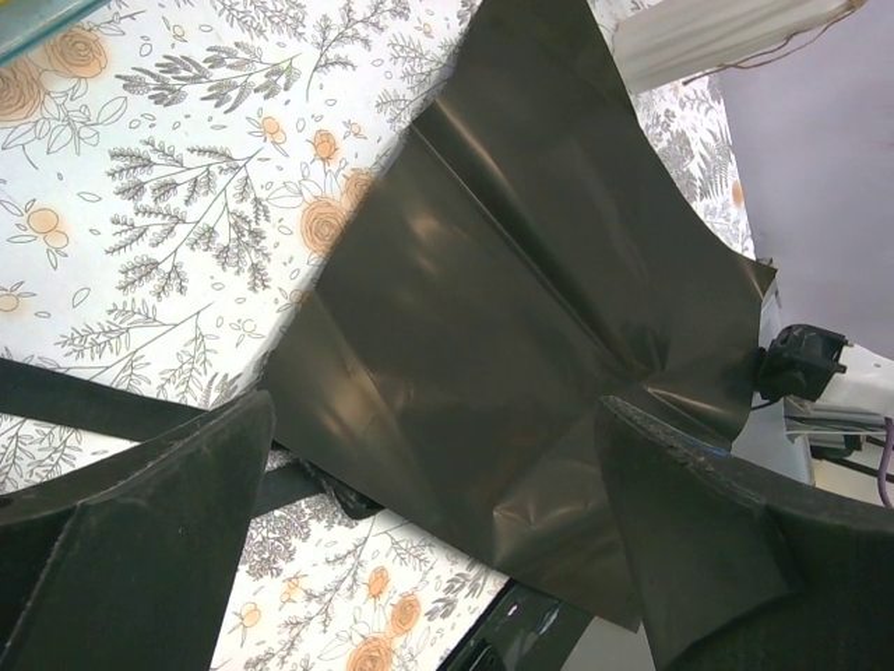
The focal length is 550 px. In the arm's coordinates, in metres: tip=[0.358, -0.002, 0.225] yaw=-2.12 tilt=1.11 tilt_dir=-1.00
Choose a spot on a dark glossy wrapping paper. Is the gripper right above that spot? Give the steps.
Dark glossy wrapping paper: at (525, 273)
Spot straight below the gripper: (188, 389)
Error right in the picture ≈ 0.284 m
Error up in the picture ≈ 0.099 m
Picture right, in the arm's axes = (cos(yaw), sin(yaw)) = (cos(-2.12), sin(-2.12)) = (-0.522, -0.853)
Picture up, in the arm's axes = (-sin(yaw), cos(yaw)) = (0.853, -0.522)
Move = error right × picture right + error up × picture up = 0.284 × (-0.522, -0.853) + 0.099 × (0.853, -0.522) = (-0.064, -0.294) m
Goal = tip + move = (0.358, -0.002) + (-0.064, -0.294) = (0.294, -0.296) m
Length of the move = √((-0.064)² + (-0.294)²) = 0.301 m
Lined up (within 0.02 m)? 0.301 ≥ 0.02, so no
